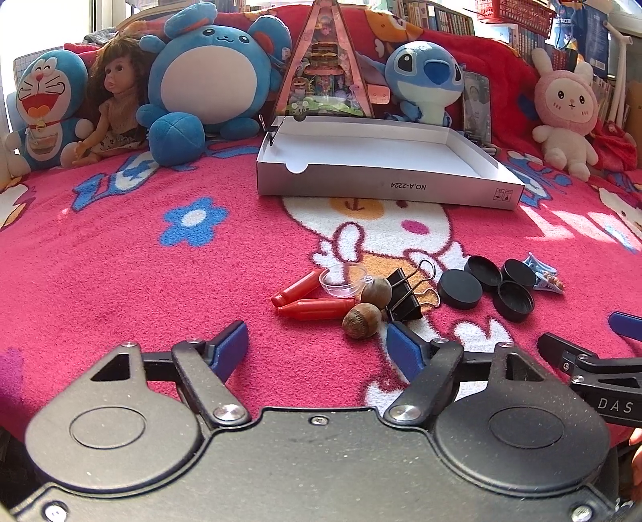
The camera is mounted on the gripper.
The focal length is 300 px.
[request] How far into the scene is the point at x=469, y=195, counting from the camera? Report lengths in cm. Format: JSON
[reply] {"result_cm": 29.0}
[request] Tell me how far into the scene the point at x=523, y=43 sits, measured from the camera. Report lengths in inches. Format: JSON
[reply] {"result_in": 17.8}
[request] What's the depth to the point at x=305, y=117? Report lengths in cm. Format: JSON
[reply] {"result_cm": 44.8}
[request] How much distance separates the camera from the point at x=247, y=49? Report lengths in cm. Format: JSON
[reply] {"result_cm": 37.4}
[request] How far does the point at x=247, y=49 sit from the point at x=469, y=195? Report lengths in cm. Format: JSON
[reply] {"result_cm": 37.9}
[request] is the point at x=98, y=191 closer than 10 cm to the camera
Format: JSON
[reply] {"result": false}
